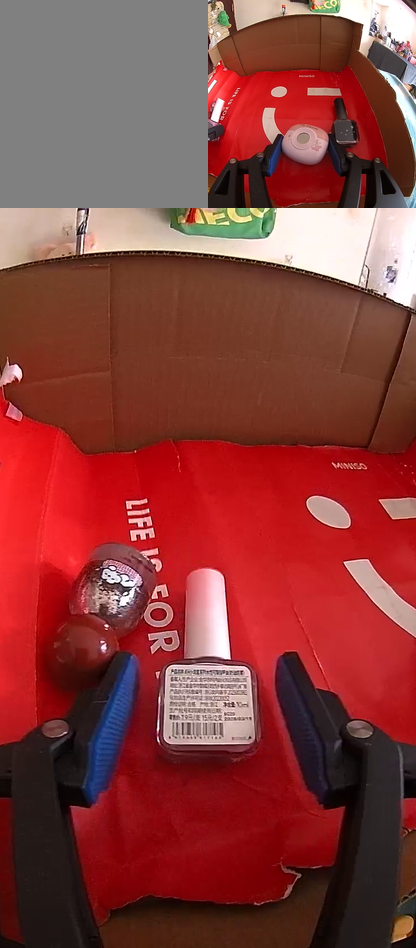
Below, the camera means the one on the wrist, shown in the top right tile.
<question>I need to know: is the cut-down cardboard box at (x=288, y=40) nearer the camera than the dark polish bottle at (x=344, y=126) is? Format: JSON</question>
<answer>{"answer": false}</answer>
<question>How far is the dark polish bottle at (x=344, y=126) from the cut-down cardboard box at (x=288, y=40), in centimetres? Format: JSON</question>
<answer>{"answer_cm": 19.5}</answer>
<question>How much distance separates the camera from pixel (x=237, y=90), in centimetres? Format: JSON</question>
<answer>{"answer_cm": 18.8}</answer>
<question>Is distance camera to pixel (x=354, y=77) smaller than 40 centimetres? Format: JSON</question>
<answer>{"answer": true}</answer>
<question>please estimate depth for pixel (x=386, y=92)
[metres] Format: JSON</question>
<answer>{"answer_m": 0.092}</answer>
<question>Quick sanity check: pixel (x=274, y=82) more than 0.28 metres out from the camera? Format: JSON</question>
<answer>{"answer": false}</answer>
